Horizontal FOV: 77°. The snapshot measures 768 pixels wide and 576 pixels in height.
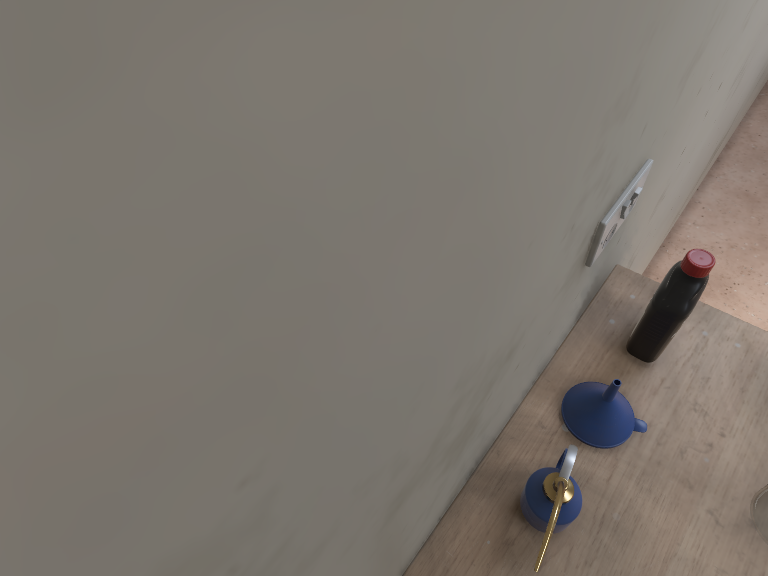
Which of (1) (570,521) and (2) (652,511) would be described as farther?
(2) (652,511)

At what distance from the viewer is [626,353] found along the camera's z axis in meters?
0.87

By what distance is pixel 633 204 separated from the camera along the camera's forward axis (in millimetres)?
692

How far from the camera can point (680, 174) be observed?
119.8cm

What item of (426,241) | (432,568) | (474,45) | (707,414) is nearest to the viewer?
(474,45)

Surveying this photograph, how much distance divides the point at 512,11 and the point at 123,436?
0.705ft

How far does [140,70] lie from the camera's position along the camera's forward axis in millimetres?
99

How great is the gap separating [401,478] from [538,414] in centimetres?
46.3

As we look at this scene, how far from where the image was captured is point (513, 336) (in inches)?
20.74

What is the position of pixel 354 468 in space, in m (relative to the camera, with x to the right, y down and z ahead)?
(-0.020, 0.120, 0.321)

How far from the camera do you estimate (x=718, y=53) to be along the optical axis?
0.72 m

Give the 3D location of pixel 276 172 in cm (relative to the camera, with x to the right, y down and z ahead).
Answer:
(-3.1, -3.4, 14.1)

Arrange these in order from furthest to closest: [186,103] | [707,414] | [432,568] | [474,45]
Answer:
[707,414] > [432,568] > [474,45] > [186,103]

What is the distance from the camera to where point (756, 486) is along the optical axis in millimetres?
723

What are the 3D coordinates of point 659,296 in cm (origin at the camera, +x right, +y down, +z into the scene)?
(42.7, 1.3, 74.7)

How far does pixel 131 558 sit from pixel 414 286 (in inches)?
6.60

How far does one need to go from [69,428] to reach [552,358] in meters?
0.86

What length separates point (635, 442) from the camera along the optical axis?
779mm

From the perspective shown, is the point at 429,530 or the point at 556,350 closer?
the point at 429,530

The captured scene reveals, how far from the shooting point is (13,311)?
0.333 ft

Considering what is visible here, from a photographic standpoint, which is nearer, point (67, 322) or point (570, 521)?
point (67, 322)

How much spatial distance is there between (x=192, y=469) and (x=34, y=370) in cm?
8.3
